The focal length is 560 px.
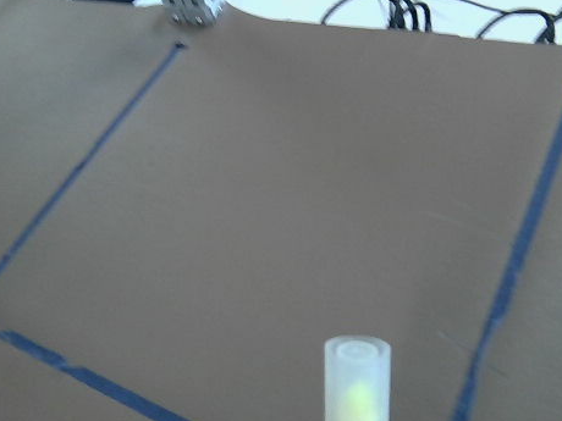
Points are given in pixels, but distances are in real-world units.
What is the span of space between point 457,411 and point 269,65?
0.402 m

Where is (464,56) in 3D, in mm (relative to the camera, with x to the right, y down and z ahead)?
(169, -142, 522)

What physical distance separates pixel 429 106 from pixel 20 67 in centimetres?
53.7

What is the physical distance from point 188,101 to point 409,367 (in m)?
0.371

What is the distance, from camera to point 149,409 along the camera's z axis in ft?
1.257

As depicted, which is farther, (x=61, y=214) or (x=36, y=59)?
(x=36, y=59)

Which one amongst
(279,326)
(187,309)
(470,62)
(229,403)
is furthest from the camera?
(470,62)

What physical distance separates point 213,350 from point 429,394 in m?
0.152

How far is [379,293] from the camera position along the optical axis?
0.390 metres

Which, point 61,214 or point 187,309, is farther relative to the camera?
point 61,214

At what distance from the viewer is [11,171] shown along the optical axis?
606 millimetres

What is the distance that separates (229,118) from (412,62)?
0.602 ft

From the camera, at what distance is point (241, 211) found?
0.478m

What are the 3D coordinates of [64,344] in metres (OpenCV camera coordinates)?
(-0.168, 0.104, 0.440)

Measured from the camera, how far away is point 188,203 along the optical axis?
502 millimetres

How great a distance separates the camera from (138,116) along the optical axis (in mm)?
607

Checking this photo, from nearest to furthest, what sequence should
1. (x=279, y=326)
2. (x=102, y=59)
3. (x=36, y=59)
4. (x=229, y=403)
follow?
1. (x=229, y=403)
2. (x=279, y=326)
3. (x=102, y=59)
4. (x=36, y=59)

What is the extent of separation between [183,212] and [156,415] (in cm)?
18.0

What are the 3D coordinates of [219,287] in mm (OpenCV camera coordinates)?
(-47, 59, 433)

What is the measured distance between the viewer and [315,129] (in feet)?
1.694

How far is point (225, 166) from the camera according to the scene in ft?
1.702

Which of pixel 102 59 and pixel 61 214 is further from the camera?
pixel 102 59

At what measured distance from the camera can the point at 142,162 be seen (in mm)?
555
